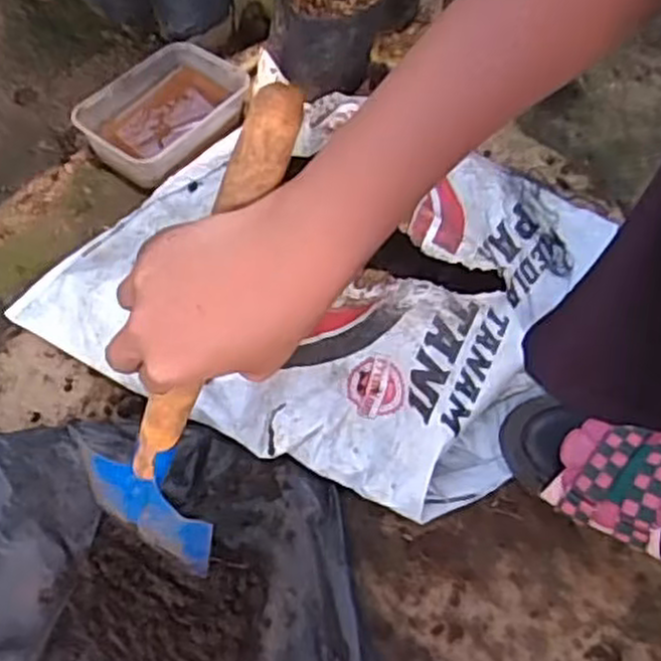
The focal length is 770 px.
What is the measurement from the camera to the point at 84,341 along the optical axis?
0.705 meters

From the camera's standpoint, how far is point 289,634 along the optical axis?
609 mm

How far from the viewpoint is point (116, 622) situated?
23.55 inches

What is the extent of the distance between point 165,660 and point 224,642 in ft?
0.154

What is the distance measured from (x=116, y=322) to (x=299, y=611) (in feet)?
0.964

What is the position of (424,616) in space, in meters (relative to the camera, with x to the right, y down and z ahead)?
(0.076, 0.232, 0.627)

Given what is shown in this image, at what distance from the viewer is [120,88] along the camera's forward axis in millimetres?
827

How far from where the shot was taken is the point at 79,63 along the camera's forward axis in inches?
35.60

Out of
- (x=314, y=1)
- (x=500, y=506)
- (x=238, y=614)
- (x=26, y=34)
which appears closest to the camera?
(x=238, y=614)

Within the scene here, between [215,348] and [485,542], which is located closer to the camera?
[215,348]

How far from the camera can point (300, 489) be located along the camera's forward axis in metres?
0.660

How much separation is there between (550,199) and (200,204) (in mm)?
351

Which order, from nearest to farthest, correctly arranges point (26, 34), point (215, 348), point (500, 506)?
point (215, 348)
point (500, 506)
point (26, 34)

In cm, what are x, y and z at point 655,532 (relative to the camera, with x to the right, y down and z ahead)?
(25.3, 15.7, 60.6)

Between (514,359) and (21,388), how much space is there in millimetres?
436

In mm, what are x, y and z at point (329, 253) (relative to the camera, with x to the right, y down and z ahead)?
(0, -34, 342)

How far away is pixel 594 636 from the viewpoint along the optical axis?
0.626 metres

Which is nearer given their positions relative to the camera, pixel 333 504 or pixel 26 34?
pixel 333 504

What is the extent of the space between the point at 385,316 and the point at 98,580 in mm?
321

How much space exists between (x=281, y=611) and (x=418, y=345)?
0.243 meters

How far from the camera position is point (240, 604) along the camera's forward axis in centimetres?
61.3

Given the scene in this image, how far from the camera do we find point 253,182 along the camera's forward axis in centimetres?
34.9

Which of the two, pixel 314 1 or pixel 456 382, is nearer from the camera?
pixel 456 382
